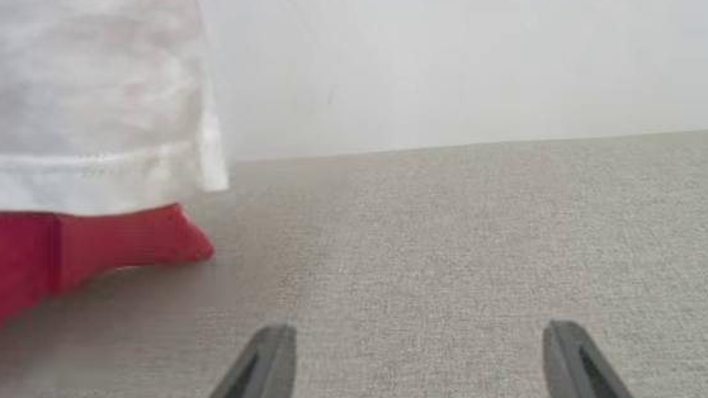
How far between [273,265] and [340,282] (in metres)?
0.04

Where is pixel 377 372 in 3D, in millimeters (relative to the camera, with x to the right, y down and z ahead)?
(9, 69, 243)

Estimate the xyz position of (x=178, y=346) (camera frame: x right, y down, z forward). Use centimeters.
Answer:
(-7.7, 6.5, 27.7)

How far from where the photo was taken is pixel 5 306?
0.30m

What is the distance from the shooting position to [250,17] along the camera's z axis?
0.66 metres

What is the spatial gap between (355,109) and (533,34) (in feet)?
0.63

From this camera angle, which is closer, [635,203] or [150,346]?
[150,346]

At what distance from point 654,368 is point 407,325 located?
10.4cm

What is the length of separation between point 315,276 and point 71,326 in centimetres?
11.5

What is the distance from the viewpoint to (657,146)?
0.43m

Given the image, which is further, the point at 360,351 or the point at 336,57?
the point at 336,57

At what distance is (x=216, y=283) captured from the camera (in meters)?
0.32

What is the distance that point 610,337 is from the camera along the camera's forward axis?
238mm

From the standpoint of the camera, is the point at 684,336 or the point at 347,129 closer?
the point at 684,336

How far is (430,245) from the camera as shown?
32.3 cm

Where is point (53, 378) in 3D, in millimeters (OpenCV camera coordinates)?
(-128, 77, 272)

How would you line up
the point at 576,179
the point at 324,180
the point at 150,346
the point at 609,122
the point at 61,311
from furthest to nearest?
the point at 609,122
the point at 324,180
the point at 576,179
the point at 61,311
the point at 150,346

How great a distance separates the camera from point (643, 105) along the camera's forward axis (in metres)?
0.63

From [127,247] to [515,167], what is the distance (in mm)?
243

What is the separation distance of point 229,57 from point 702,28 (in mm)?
465

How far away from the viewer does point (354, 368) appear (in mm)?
247

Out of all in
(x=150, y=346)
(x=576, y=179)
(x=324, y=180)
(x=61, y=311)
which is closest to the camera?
(x=150, y=346)

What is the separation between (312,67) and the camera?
672mm
